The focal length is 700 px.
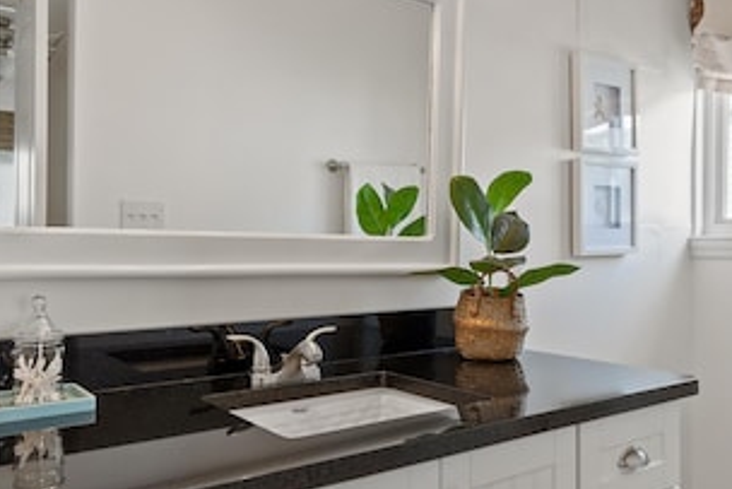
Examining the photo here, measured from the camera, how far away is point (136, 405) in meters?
1.15

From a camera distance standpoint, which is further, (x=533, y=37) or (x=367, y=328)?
(x=533, y=37)

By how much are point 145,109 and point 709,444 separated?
7.06 feet

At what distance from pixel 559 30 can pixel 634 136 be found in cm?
44

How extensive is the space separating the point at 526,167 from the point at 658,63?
0.73 metres

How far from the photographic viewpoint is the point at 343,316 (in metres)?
1.58

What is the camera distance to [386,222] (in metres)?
1.65

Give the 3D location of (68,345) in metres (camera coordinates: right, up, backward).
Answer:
(-0.52, -0.18, -1.20)

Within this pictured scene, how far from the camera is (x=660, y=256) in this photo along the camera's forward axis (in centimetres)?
235

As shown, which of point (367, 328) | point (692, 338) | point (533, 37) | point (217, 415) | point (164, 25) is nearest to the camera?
point (217, 415)

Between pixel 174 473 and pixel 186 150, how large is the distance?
0.72m

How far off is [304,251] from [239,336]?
0.24 meters

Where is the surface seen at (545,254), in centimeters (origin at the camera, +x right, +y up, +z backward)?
(50, -3, -200)

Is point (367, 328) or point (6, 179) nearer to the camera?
point (6, 179)

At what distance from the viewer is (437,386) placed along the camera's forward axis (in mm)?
1342

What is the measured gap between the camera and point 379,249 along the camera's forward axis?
162 centimetres

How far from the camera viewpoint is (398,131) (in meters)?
1.66

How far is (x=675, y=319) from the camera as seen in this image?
2.40 meters

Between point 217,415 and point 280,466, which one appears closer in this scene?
point 280,466

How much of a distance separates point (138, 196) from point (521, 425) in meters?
0.79

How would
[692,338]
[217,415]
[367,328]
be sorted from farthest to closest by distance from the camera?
[692,338]
[367,328]
[217,415]

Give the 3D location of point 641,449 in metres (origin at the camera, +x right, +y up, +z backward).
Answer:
(0.52, -0.39, -1.34)

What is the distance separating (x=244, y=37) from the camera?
144 centimetres
